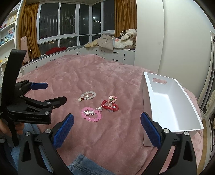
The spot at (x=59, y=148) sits 166 mm from the camera.
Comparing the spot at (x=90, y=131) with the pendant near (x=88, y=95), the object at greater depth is the pendant near (x=88, y=95).
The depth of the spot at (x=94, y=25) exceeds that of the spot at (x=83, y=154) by 2028 mm.
